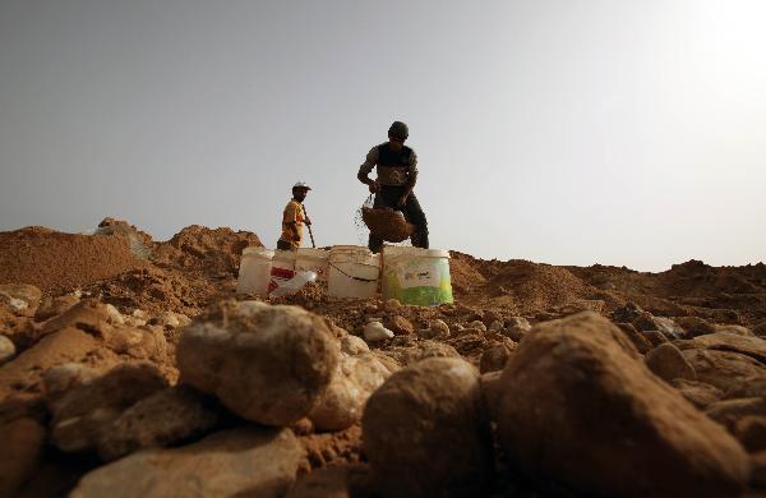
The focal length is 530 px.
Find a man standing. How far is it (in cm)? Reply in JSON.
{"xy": [395, 183], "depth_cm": 423.8}
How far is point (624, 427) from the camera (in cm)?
120.7
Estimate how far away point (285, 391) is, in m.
1.407
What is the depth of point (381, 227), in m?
3.753
